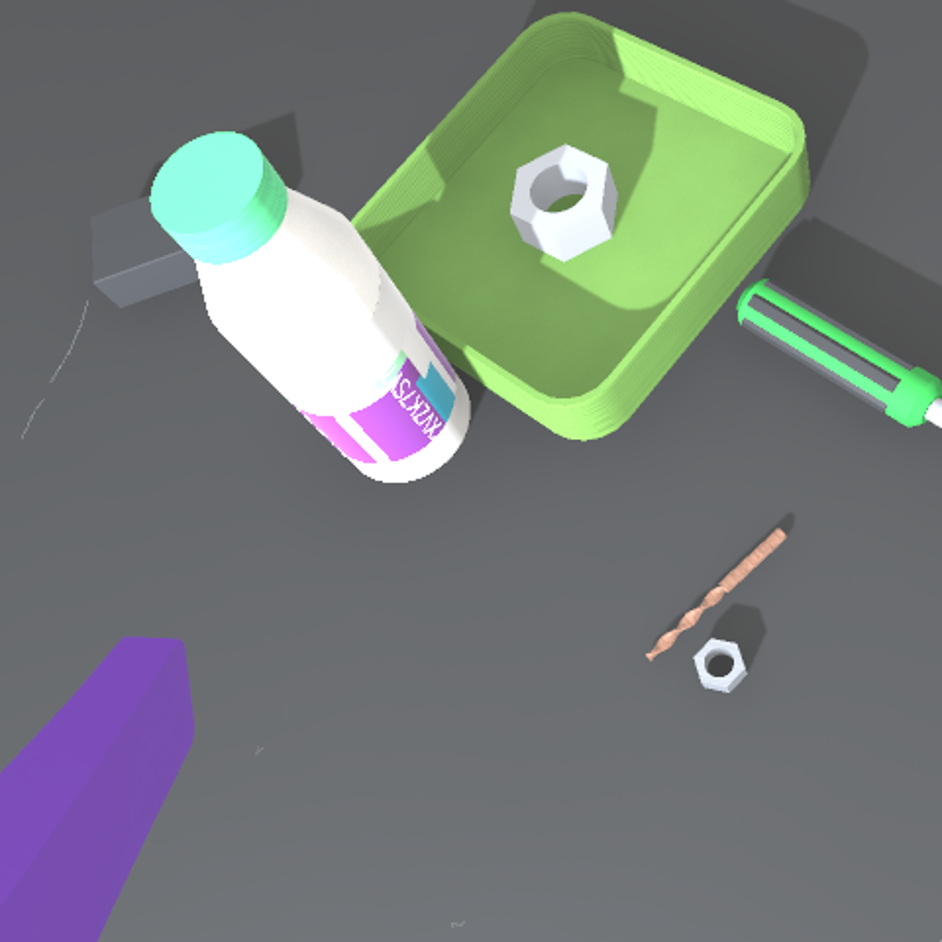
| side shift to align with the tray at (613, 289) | Right by 0.7 centimeters |
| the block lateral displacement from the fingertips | Left by 17.0 centimeters |
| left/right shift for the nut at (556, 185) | Left by 1.3 centimeters |
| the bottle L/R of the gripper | Left |
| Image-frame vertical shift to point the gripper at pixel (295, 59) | Up |
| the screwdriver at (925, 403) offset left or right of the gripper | Right by 9.7 centimeters |
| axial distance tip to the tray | 27.7 centimeters |
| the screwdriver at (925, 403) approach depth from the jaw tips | 21.0 centimeters |
